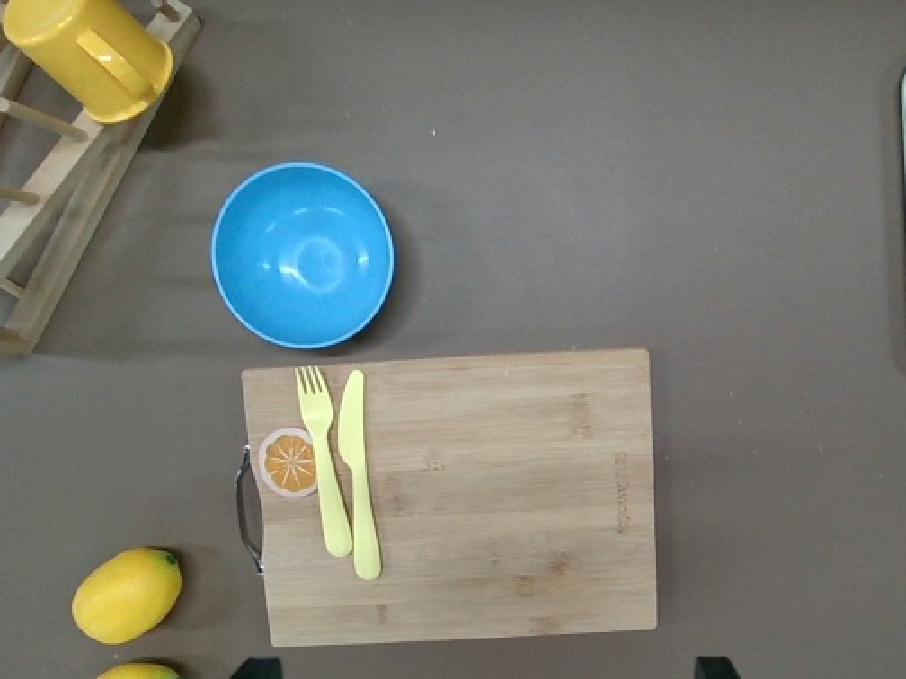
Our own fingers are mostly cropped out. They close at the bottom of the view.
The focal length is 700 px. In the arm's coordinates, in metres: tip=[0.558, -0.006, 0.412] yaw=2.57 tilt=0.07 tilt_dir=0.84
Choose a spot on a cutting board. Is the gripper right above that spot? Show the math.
Cutting board: at (511, 460)
Spot straight below the gripper: (527, 409)
Gap right in the image ≈ -0.013 m
Gap up in the image ≈ -0.042 m
Image right, in the arm's axes = (cos(yaw), sin(yaw)) = (cos(2.57), sin(2.57)) = (-0.841, 0.541)
Image up, in the arm's axes = (-sin(yaw), cos(yaw)) = (-0.541, -0.841)
Move = gap right × image right + gap up × image up = -0.013 × (-0.841, 0.541) + (-0.042) × (-0.541, -0.841) = (0.034, 0.028) m
Goal = tip + move = (0.558, -0.006) + (0.034, 0.028) = (0.592, 0.022) m
Length of the move = √(0.034² + 0.028²) = 0.044 m
Lined up (within 0.02 m)? 0.044 ≥ 0.02, so no
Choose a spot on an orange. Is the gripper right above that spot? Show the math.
Orange: at (286, 466)
Spot straight below the gripper: (527, 409)
Gap right in the image ≈ -0.197 m
Gap up in the image ≈ -0.043 m
Image right, in the arm's axes = (cos(yaw), sin(yaw)) = (cos(2.57), sin(2.57)) = (-0.841, 0.541)
Image up, in the arm's axes = (-sin(yaw), cos(yaw)) = (-0.541, -0.841)
Move = gap right × image right + gap up × image up = -0.197 × (-0.841, 0.541) + (-0.043) × (-0.541, -0.841) = (0.189, -0.070) m
Goal = tip + move = (0.558, -0.006) + (0.189, -0.070) = (0.747, -0.076) m
Length of the move = √(0.189² + (-0.070)²) = 0.202 m
Lined up (within 0.02 m)? 0.202 ≥ 0.02, so no
